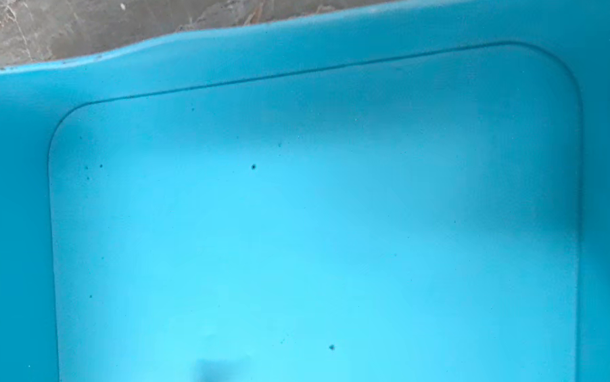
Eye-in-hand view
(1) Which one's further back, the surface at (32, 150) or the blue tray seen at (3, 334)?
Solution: the surface at (32, 150)
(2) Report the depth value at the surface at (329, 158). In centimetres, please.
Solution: around 17.2 cm
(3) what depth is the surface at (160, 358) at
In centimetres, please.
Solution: around 16.9 cm
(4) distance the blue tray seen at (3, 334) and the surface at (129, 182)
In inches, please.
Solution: around 2.8 in
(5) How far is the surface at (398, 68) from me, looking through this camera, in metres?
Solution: around 0.172 m
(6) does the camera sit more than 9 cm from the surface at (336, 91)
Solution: yes
